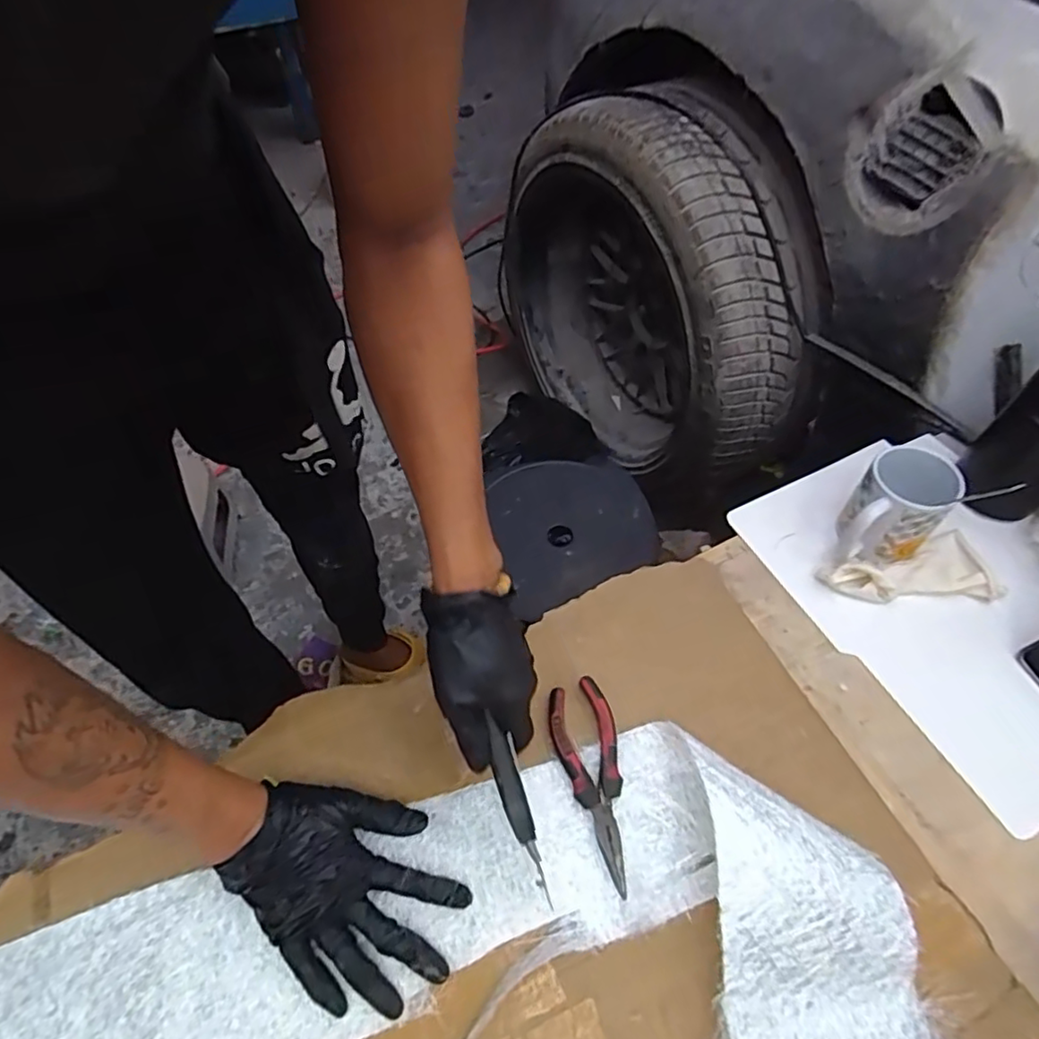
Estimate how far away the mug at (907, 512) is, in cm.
61.5
